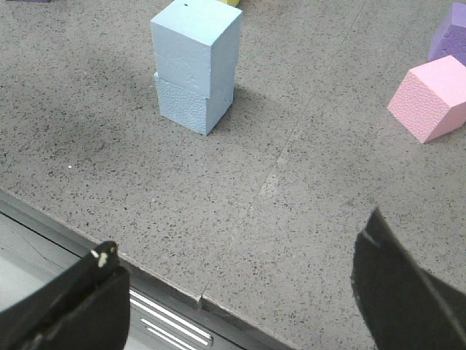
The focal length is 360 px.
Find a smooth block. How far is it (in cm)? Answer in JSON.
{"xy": [196, 33], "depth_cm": 29.9}
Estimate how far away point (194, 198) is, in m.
0.346
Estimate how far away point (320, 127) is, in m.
0.407
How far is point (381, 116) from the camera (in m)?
0.422
